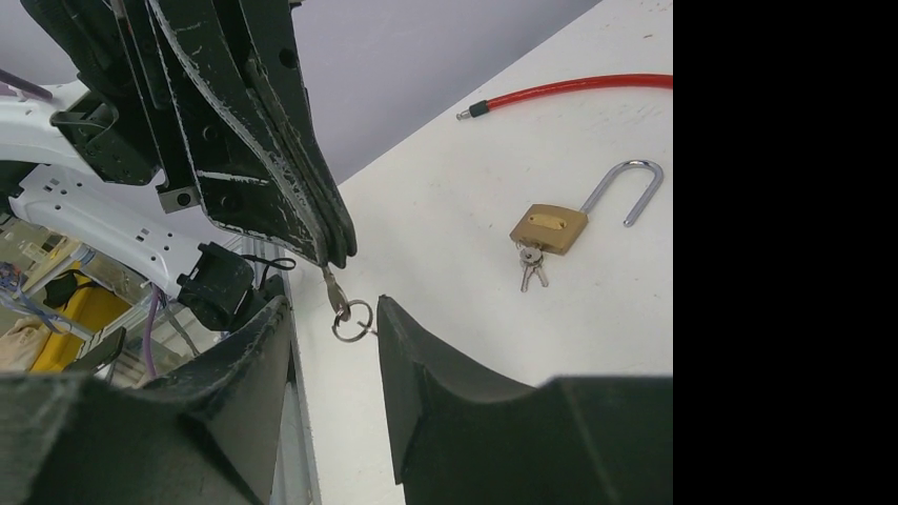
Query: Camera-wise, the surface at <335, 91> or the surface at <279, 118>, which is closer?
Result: surface at <279, 118>
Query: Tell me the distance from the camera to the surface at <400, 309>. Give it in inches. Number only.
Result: 5
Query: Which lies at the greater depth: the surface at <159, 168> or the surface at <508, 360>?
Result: surface at <508, 360>
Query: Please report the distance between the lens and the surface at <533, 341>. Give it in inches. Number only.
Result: 14
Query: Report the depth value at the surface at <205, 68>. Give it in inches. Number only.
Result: 6
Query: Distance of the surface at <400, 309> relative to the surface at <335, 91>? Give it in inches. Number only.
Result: 26
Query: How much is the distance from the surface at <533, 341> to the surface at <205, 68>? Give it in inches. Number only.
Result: 13
